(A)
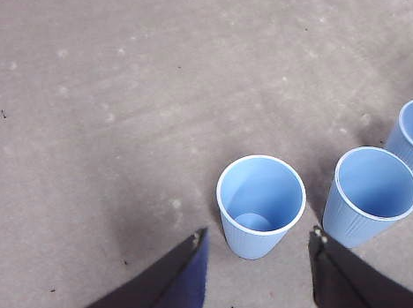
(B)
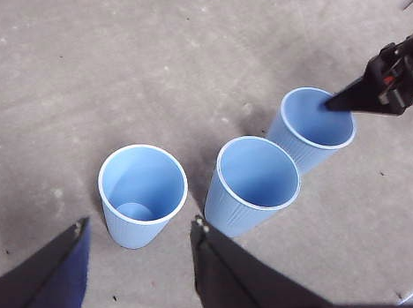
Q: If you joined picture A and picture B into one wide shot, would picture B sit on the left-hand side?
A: no
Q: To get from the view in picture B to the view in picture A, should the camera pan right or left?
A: left
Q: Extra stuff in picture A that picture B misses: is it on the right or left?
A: left
